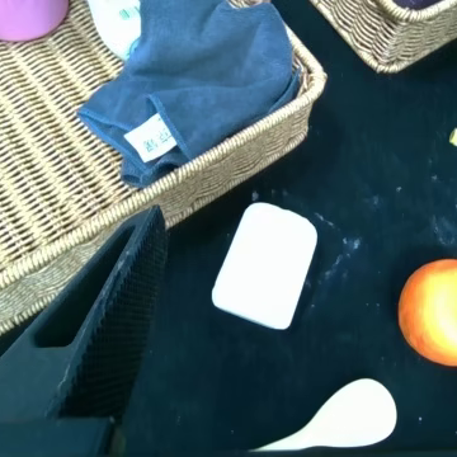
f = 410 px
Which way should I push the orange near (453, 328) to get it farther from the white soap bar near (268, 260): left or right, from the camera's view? right
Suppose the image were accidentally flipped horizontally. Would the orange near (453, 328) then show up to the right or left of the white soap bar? left
